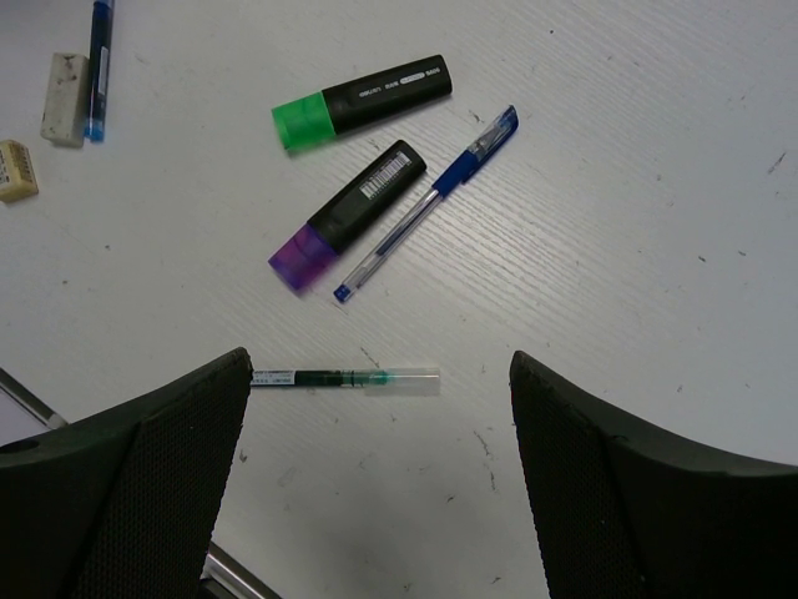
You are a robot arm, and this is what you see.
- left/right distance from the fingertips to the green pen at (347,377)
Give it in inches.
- About 1 in left.
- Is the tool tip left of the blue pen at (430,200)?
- Yep
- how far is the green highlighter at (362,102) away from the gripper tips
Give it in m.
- About 0.19 m.
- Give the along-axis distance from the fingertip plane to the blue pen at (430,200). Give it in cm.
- It's 15 cm.
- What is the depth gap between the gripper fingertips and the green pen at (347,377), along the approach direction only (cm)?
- 6 cm or so.
